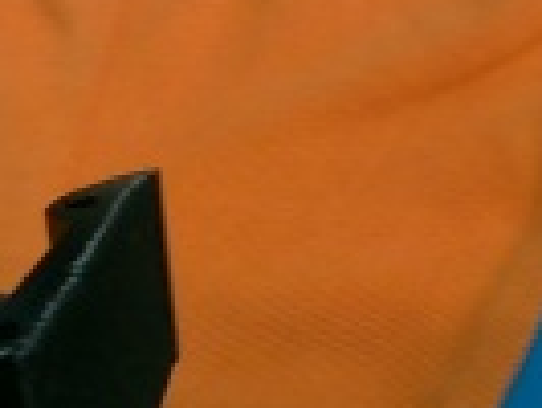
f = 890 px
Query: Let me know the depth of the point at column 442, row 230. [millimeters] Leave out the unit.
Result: 162
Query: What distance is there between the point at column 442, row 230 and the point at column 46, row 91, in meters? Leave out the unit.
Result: 0.086
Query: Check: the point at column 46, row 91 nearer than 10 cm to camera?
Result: No.
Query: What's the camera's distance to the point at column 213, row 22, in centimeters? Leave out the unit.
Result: 20.2
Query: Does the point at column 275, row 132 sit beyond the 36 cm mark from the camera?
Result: No.
